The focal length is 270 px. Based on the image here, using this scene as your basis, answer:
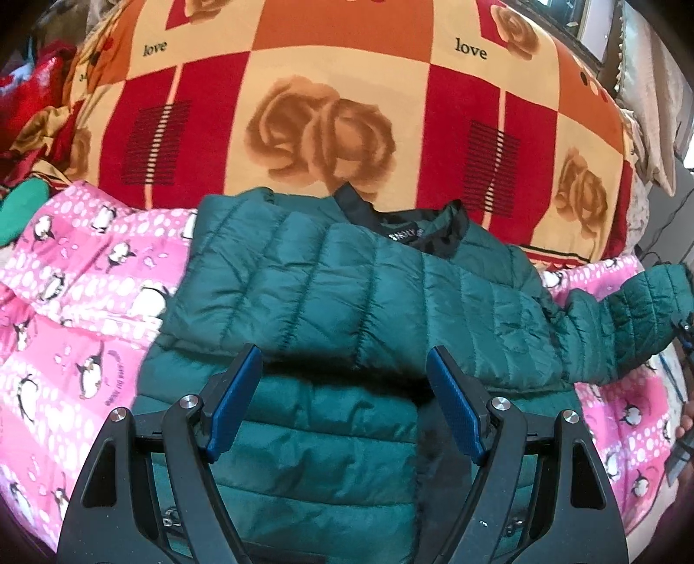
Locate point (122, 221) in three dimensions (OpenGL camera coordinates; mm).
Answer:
(-311, 88, -274)

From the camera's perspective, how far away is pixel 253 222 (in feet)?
0.78

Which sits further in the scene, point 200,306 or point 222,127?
point 222,127

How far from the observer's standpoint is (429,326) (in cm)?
20.1

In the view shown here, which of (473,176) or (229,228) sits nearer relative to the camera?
(229,228)

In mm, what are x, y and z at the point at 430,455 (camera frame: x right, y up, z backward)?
(61, -120, -153)

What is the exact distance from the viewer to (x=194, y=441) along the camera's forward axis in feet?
0.19

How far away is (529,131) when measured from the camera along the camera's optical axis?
0.31 m

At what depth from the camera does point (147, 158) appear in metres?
0.29

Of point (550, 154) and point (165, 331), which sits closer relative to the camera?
point (165, 331)

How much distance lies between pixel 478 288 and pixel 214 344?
0.26 metres

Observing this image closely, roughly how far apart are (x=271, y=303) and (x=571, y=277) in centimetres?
49.1

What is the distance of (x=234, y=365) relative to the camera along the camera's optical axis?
0.10m

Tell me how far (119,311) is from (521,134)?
0.58 metres

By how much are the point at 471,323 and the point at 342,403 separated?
0.14 metres

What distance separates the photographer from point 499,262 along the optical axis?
0.32 metres

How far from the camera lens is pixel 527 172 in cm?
33.6
